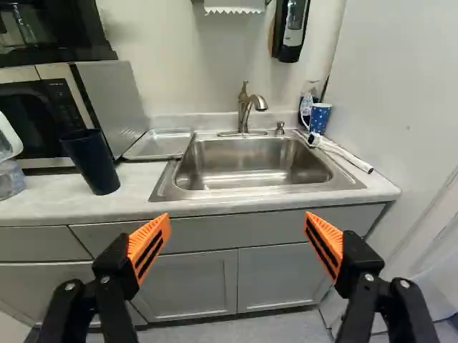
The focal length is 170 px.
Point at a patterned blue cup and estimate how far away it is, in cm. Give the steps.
Location: (320, 116)
Opposite edges: (311, 116), (328, 119)
Span in pixels = √((328 - 311)² + (119 - 116)²) = 17 px
Actual span ≈ 8.0 cm
Depth = focal length · actual span / span in pixels = 170 · 8.0 / 17 = 80.0 cm
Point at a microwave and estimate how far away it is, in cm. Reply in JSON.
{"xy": [51, 100], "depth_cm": 44.9}
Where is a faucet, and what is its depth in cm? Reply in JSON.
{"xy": [247, 100], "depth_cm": 73.0}
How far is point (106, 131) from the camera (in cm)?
54.7
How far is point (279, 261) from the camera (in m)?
0.64
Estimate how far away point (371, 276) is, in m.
0.10
